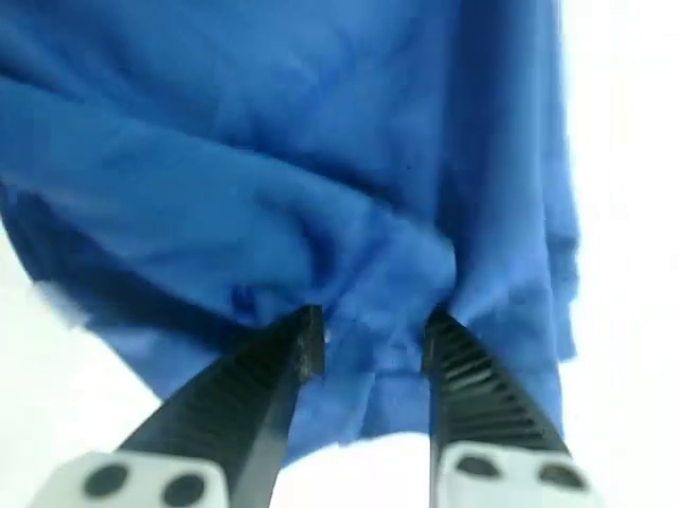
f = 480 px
viewer distance to the blue shirt at pixel <266, 180> - 5.1 inches
closest to lens, point <482, 357> or point <602, 162> - point <482, 357>
point <567, 184> distance to camera - 5.5 inches
